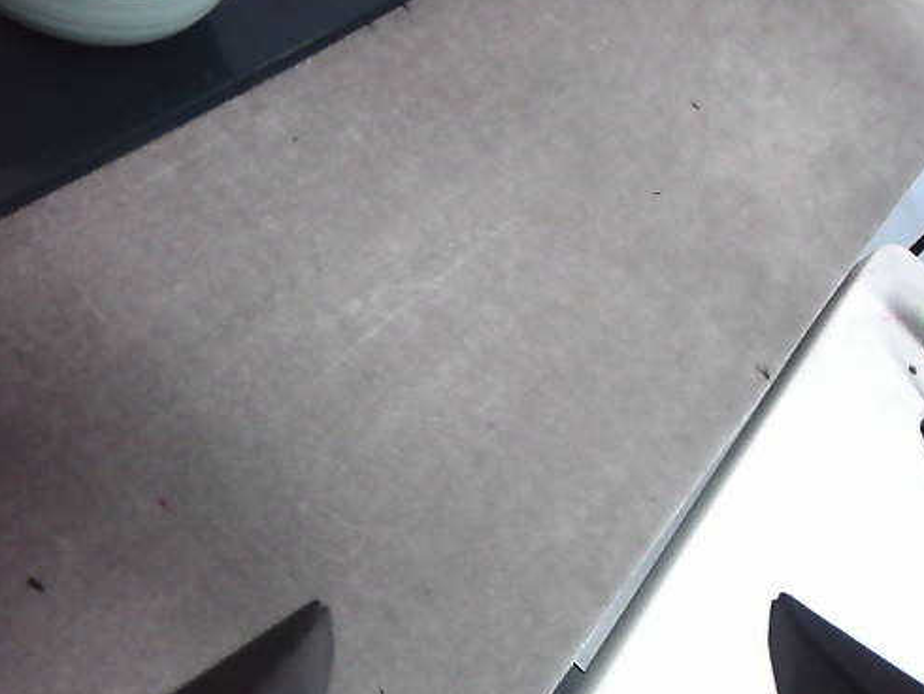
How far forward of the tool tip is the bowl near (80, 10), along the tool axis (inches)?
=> 8.5 inches
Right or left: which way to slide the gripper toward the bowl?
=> left
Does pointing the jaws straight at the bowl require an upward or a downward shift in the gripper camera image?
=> up
